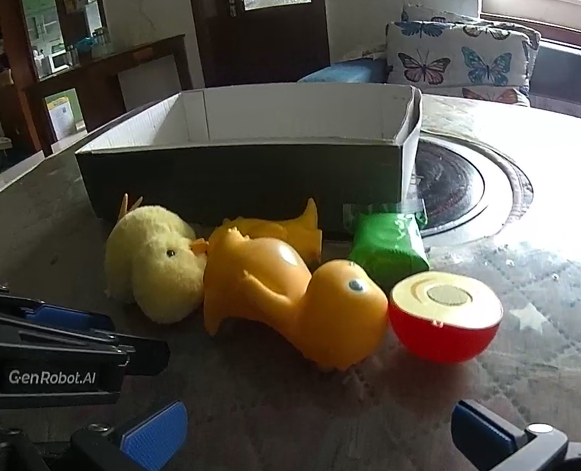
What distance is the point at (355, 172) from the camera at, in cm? 26
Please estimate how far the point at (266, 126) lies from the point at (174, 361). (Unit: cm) 33
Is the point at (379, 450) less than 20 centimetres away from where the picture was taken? yes
